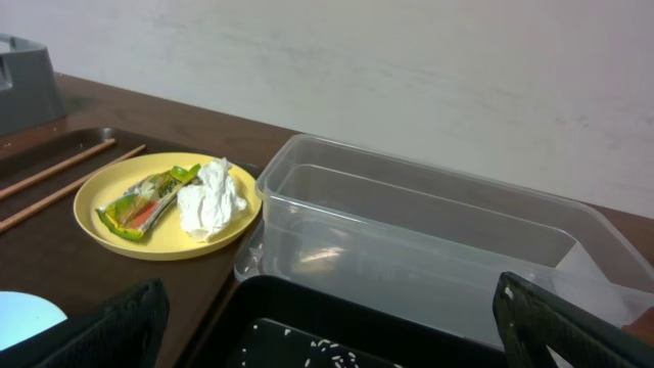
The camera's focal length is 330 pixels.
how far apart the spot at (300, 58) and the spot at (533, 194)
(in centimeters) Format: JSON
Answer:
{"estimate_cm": 41.3}
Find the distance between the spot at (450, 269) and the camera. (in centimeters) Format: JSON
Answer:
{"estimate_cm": 25.2}
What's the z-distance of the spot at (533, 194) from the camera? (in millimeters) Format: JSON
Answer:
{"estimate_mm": 333}
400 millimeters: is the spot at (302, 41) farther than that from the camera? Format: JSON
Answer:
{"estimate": true}
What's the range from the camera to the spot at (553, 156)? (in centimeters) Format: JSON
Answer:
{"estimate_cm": 56.4}
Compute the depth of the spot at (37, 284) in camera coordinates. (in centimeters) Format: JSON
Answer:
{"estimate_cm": 25.9}
